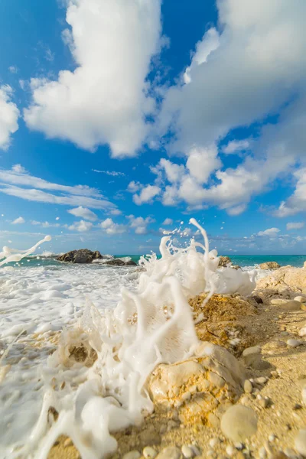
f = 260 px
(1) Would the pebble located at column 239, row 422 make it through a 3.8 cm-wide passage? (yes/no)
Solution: no
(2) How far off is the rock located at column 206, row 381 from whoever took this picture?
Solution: about 73.7 cm
